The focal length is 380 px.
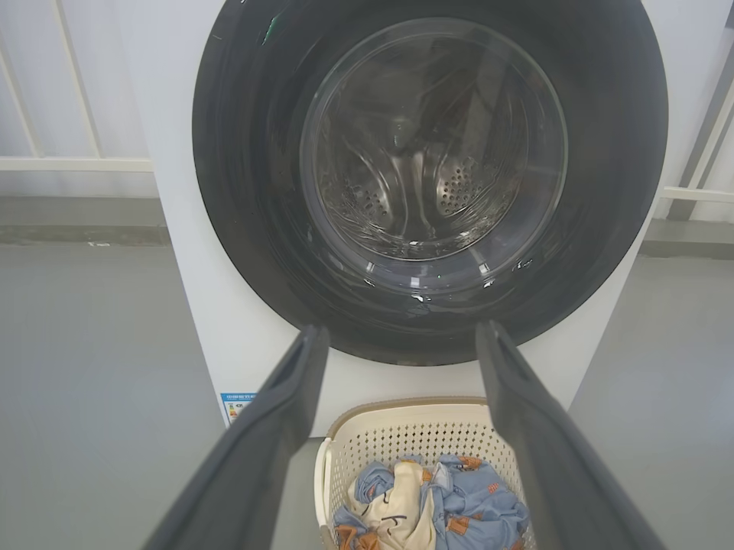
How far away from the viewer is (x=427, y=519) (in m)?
0.480

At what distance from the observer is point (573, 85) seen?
335mm

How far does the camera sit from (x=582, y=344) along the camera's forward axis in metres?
0.547

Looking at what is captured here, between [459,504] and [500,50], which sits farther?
[459,504]

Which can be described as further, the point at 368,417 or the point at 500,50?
the point at 368,417

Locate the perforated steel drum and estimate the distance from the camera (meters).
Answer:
(458,182), 0.467 meters

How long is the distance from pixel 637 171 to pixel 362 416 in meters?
0.461

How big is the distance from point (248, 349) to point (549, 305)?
396 millimetres

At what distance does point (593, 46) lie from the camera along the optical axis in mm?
307

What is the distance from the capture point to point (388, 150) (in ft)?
1.456

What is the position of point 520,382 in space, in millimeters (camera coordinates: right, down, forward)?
(34, 24, 83)

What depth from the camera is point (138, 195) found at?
49.37 inches

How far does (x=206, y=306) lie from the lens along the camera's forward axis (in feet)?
1.625

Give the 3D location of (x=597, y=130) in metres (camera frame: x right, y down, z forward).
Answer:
(0.230, -0.146, 0.351)

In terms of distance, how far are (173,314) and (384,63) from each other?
0.784 meters

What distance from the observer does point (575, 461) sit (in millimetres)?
64

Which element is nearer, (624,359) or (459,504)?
(459,504)

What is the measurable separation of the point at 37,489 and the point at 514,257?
2.474 feet
